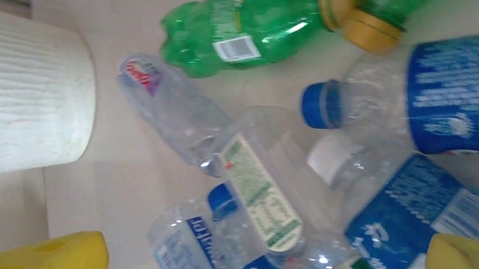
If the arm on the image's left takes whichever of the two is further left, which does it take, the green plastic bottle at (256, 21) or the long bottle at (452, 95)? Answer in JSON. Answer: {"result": "the green plastic bottle"}
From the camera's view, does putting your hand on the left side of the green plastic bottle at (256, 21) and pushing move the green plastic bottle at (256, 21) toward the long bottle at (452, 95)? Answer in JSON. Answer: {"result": "yes"}
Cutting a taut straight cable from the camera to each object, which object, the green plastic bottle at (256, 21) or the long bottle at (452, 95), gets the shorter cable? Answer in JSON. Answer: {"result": "the long bottle"}
